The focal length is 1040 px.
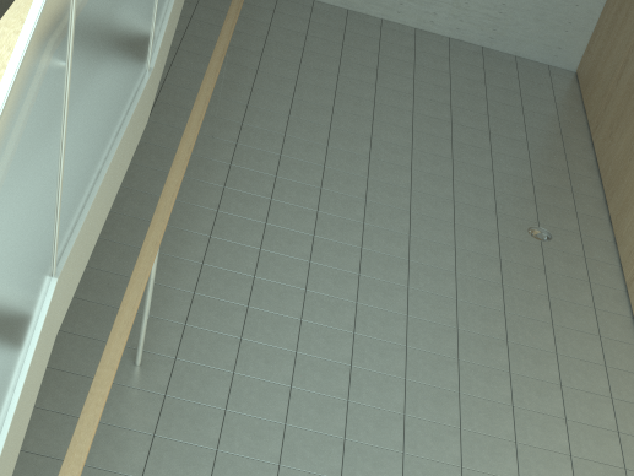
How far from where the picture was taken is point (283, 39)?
9.69 m

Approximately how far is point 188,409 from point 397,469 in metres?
1.13

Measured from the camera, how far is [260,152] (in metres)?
7.90

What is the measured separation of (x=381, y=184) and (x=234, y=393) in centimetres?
280

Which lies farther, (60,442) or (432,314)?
(432,314)

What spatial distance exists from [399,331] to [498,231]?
169 cm

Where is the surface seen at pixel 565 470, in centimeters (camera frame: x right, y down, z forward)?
(138, 124, 569)

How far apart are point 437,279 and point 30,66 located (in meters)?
4.84

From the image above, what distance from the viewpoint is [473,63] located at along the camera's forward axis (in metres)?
10.3

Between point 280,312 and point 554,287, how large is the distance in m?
2.09

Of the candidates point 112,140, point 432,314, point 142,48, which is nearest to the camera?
point 112,140

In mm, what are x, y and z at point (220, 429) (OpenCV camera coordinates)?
(-490, 944, 5277)

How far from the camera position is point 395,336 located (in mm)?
6379

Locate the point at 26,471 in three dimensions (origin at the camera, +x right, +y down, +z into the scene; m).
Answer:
(-1.35, 1.04, 4.70)

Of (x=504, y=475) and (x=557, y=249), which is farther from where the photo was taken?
(x=557, y=249)

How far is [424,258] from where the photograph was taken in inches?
285

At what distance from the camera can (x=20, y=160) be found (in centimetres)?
252

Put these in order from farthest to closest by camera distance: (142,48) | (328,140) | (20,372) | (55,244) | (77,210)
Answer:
(328,140) → (142,48) → (77,210) → (55,244) → (20,372)

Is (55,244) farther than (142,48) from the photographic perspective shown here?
No

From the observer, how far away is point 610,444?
5.99 meters

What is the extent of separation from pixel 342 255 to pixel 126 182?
4.85 feet

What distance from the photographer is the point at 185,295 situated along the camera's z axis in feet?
20.4

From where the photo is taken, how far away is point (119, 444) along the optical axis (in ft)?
16.4
